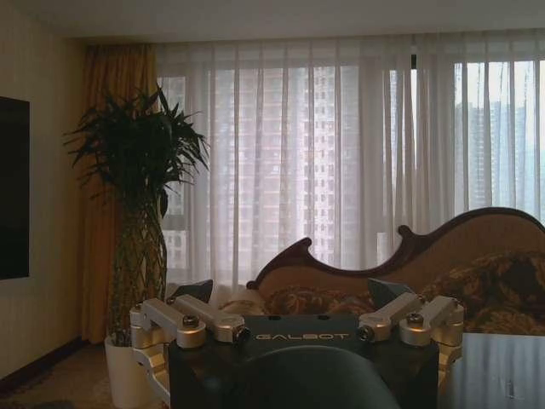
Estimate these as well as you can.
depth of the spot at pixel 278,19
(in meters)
Approximately 2.1 m.
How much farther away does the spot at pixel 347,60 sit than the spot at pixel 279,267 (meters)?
Around 0.6 m deeper.
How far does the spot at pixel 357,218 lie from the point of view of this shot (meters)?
2.5 m from the camera.
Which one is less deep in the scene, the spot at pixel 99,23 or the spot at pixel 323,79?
The spot at pixel 99,23 sits closer.
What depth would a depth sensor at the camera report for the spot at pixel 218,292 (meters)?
The camera is 2.6 m from the spot at pixel 218,292.
